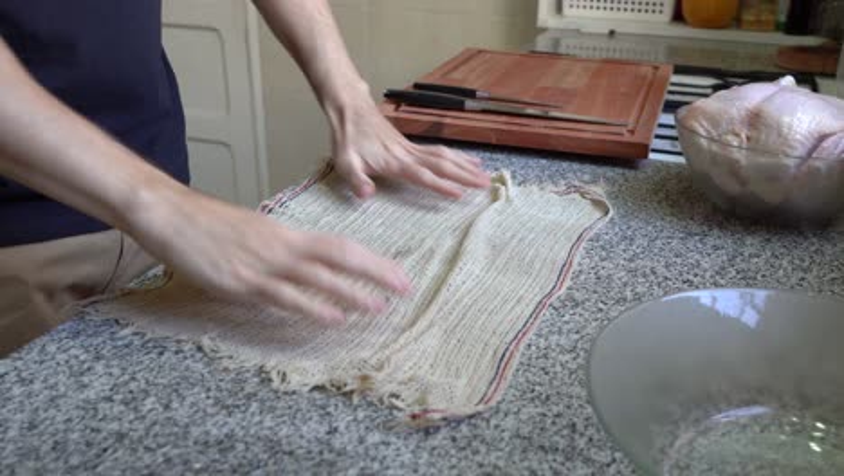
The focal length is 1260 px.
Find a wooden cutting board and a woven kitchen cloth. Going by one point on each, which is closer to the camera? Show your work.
Wooden cutting board: at (547, 85), depth ≈ 154.3 cm
Woven kitchen cloth: at (419, 330), depth ≈ 99.8 cm
Compare the depths: 99.8 < 154.3
Answer: woven kitchen cloth
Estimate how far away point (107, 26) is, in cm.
134.6
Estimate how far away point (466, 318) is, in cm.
101.9
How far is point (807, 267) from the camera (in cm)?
112.7
